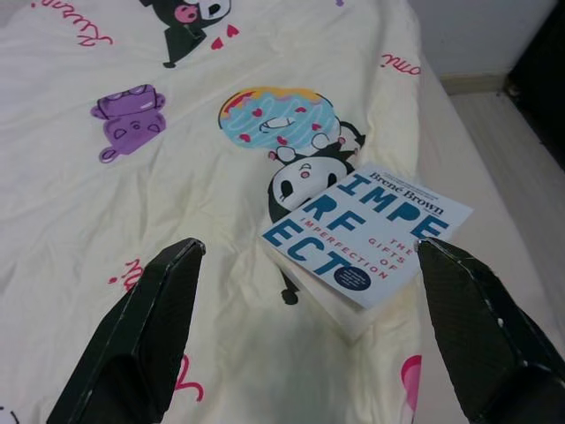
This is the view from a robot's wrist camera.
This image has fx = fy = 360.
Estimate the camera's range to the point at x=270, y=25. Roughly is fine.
about 56 cm

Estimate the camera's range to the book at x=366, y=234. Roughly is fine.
about 38 cm

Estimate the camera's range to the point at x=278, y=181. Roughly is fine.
about 42 cm

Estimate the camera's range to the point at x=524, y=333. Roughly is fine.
about 7 cm

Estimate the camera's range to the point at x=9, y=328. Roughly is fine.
about 30 cm

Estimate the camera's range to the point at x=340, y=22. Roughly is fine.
about 55 cm

